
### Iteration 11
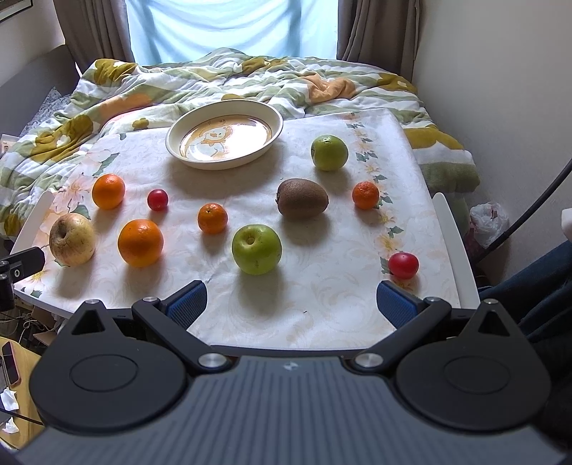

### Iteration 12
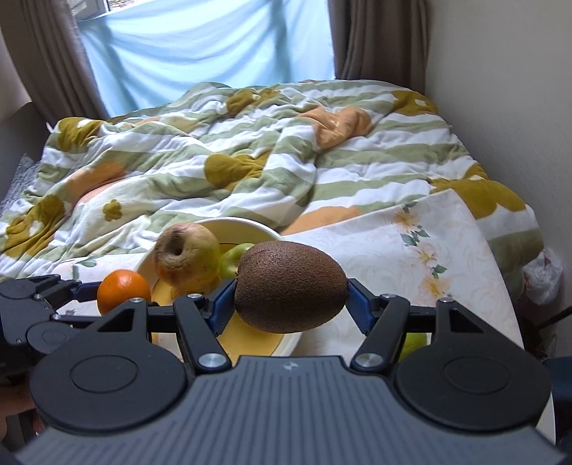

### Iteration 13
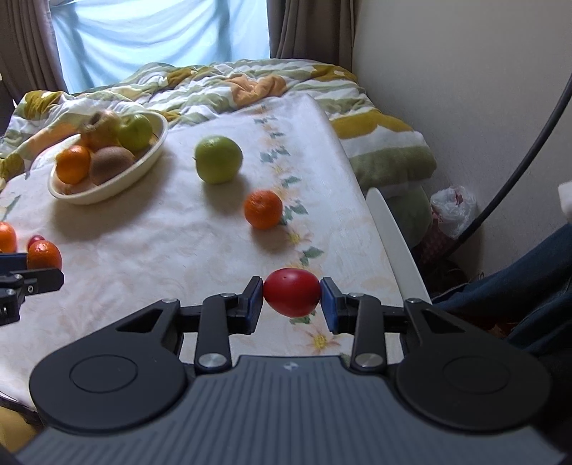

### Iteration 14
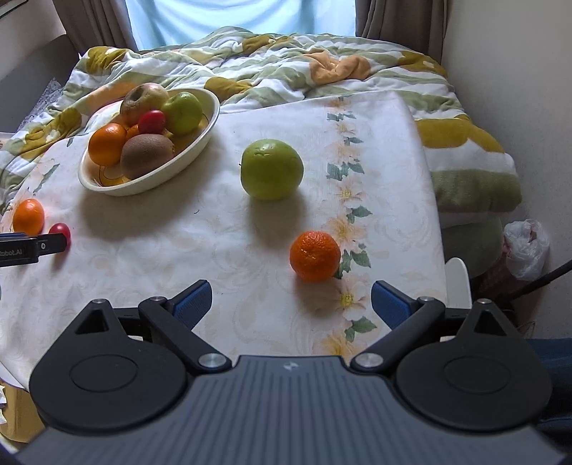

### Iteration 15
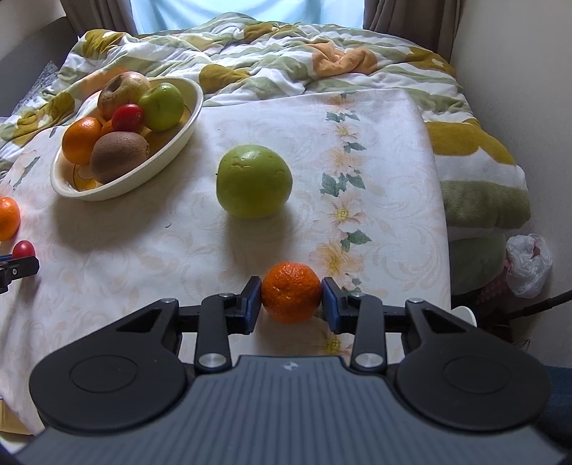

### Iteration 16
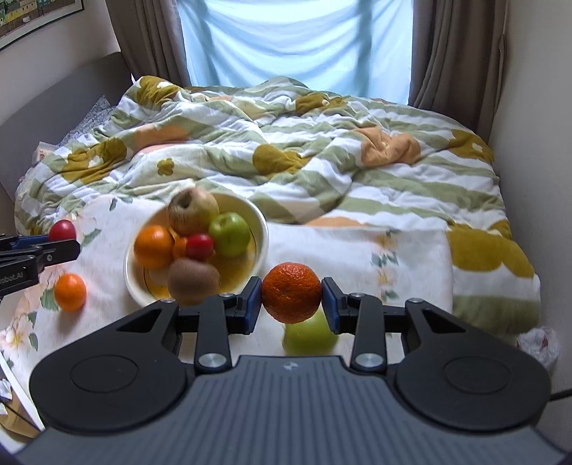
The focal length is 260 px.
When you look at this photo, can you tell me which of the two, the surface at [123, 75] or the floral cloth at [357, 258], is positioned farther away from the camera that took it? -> The surface at [123, 75].
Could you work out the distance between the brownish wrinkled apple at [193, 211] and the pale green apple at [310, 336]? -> Approx. 204 mm.
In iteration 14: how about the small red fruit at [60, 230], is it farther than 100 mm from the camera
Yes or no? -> Yes.
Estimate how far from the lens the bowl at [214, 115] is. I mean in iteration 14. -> Approx. 274 mm.
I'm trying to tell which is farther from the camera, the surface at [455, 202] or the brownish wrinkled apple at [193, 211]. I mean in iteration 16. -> The surface at [455, 202].
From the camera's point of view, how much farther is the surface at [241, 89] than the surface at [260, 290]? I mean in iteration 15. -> Approx. 383 mm.
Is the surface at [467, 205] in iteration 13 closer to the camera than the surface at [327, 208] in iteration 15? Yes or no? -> No.
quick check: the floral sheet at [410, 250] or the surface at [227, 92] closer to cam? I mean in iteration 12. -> The floral sheet at [410, 250].
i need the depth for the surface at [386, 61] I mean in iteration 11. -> Approx. 1273 mm.
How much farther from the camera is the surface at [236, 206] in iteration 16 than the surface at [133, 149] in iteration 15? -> 168 mm.
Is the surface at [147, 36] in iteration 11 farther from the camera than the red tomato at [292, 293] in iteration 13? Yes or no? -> Yes.
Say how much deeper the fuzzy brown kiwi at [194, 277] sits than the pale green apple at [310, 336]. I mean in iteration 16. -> Approx. 50 mm.
